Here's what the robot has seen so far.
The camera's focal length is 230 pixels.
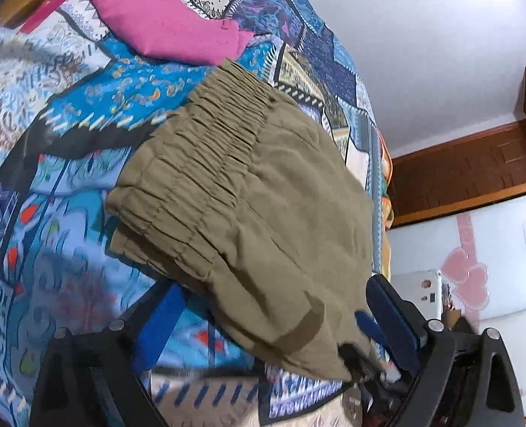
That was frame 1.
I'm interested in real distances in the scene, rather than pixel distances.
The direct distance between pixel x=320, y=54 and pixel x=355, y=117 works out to 20.9 centimeters.
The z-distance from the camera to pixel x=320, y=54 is 50.7 centimeters.
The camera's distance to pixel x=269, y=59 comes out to 28.5 centimeters.
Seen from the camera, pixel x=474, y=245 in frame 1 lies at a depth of 95.3 centimeters.
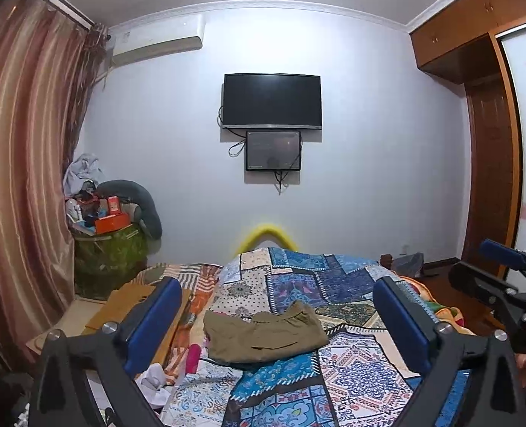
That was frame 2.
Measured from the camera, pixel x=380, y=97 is 160.8 centimeters away.
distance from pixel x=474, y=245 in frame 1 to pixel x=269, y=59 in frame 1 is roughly 149.3 centimeters
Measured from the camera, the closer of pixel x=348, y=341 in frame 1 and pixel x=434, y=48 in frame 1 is pixel x=348, y=341 in frame 1.
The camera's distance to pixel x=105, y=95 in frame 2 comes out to 151.6 centimeters.
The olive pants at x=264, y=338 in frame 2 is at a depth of 53.5 centimeters.
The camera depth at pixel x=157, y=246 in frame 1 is 9.5 centimeters.
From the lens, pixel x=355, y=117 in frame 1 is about 51.5 centimeters away.
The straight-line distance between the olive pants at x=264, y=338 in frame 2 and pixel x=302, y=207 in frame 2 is 129.9 centimeters.
